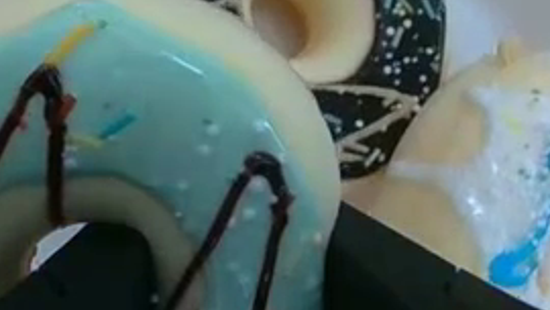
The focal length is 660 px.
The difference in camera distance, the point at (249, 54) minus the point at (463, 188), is -0.05 m.
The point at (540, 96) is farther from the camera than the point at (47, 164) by 0.06 m.
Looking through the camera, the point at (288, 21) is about 0.14 m away.
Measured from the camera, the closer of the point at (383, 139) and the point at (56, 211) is the point at (56, 211).
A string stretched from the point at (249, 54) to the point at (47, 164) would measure 0.03 m.
